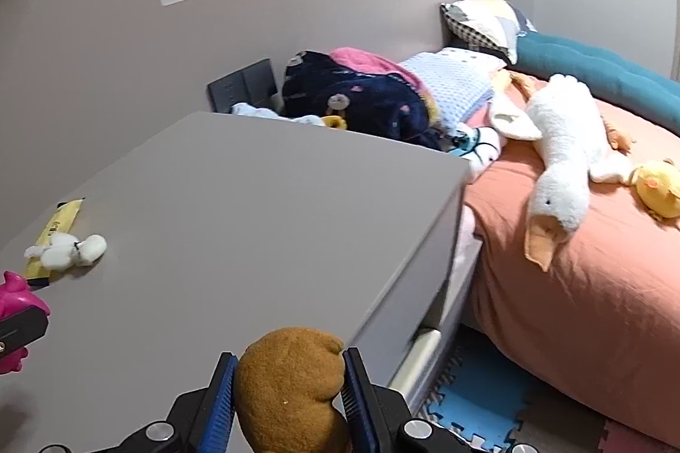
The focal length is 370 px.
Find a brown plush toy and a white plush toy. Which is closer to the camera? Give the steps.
Brown plush toy: at (289, 376), depth ≈ 9.9 cm
White plush toy: at (65, 253), depth ≈ 33.5 cm
Comparison: 9.9 < 33.5
Closer to the camera: brown plush toy
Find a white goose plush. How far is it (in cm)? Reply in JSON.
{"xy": [576, 149], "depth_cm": 66.3}
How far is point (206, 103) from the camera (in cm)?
63.6
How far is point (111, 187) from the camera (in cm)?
47.0
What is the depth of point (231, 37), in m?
0.607
